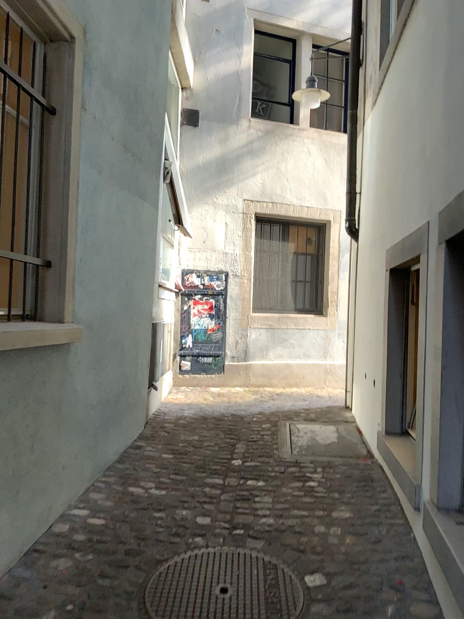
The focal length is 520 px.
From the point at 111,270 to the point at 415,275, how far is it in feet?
6.45

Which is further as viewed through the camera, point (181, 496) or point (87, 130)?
point (181, 496)

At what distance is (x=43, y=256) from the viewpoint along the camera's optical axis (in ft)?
8.75

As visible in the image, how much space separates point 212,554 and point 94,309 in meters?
1.55

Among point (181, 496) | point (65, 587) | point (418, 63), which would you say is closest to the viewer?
point (65, 587)

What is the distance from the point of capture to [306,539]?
2676 millimetres

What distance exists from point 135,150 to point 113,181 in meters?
0.55

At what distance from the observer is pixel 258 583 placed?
2.31 metres

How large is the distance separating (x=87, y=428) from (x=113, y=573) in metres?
1.01

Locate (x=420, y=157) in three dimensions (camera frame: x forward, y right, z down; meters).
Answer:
(2.72, 0.99, -0.79)

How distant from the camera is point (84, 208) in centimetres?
294

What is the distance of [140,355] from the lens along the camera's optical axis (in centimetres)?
429

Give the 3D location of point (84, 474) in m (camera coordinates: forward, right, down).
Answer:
(3.15, -0.90, 1.01)

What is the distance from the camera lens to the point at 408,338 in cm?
333

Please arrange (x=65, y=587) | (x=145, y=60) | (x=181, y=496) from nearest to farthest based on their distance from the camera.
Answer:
1. (x=65, y=587)
2. (x=181, y=496)
3. (x=145, y=60)

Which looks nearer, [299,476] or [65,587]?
[65,587]

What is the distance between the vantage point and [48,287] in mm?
2688

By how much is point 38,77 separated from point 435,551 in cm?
289

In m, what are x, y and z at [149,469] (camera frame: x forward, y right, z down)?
(3.57, -0.57, 1.11)

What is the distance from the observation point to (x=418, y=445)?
2402mm

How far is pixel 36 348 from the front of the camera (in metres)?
2.51

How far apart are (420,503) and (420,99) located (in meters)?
2.04
